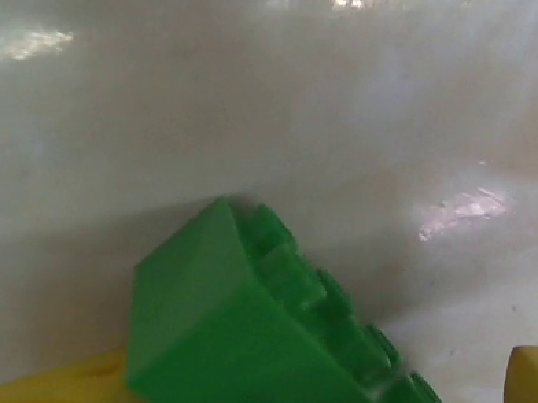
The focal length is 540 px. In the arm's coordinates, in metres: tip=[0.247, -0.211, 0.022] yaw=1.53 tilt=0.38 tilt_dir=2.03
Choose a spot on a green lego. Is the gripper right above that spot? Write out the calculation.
Green lego: pixel (279, 376)
Spot straight below the gripper: (342, 371)
Offset right in the picture ≈ -0.015 m
Offset up in the picture ≈ 0.015 m
Picture right, in the arm's axes = (cos(yaw), sin(yaw)) = (cos(1.53), sin(1.53)) = (0.041, 0.999)
Picture up, in the arm's axes = (-sin(yaw), cos(yaw)) = (-0.999, 0.041)
Move = offset right × picture right + offset up × picture up = -0.015 × (0.041, 0.999) + 0.015 × (-0.999, 0.041) = (-0.016, -0.014) m
Goal = tip + move = (0.247, -0.211) + (-0.016, -0.014) = (0.231, -0.225) m
Distance to move = √((-0.016)² + (-0.014)²) = 0.021 m
Lined up (within 0.02 m)? 0.021 ≥ 0.02, so no
